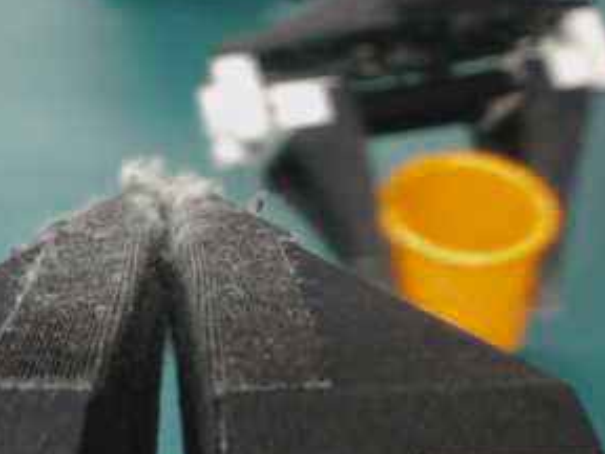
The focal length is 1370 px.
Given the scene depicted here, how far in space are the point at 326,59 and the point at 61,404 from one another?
0.378 m

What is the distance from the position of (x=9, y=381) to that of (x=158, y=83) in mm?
616

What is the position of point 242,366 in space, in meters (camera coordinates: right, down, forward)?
(-0.003, 0.008, 0.074)

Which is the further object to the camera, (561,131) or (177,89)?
(177,89)

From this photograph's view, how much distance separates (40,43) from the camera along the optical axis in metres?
0.703

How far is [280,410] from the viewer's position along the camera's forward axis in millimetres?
68

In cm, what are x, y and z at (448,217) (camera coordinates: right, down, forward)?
(4.9, -0.3, 46.3)

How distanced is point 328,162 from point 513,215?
0.071 meters

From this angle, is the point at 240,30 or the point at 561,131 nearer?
the point at 561,131

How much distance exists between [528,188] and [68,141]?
26.4 centimetres

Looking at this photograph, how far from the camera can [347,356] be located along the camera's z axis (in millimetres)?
75

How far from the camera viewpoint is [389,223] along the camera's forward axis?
436 mm

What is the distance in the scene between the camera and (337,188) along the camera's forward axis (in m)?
0.411

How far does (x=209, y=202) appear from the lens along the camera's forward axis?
116 mm

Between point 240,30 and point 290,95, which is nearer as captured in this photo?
point 290,95

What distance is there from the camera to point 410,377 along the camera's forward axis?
0.072 meters

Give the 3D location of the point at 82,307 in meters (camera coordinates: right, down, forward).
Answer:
(-0.014, 0.005, 0.086)

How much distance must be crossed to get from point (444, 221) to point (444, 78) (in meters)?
0.048

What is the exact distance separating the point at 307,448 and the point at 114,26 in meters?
0.676

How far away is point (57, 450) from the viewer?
0.066m

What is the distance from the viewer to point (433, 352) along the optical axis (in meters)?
0.077
